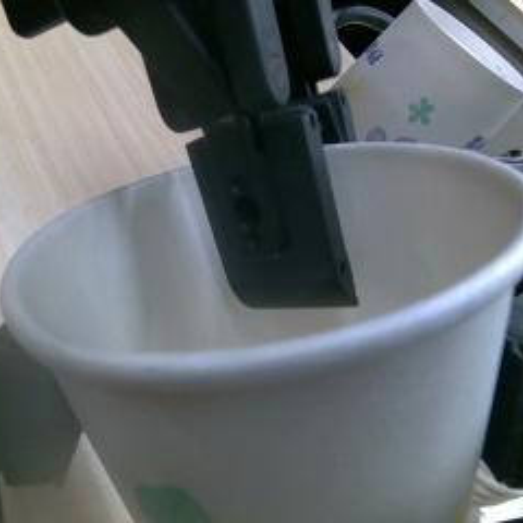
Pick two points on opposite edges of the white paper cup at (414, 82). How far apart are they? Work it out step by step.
Physical span ≈ 5.1 cm
Opposite edges: (375, 43), (479, 146)
Span in pixels = √((479 - 375)² + (146 - 43)²) = 146 px
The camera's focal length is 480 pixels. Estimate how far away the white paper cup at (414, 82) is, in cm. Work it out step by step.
Distance = focal length · physical span / span in pixels = 480 · 5.1 / 146 = 16.8 cm
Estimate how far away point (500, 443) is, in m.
0.075
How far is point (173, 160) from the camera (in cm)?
28.8
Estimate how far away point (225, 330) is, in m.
0.109
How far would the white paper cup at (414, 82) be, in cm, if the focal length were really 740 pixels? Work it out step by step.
Distance = focal length · physical span / span in pixels = 740 · 5.1 / 146 = 25.8 cm
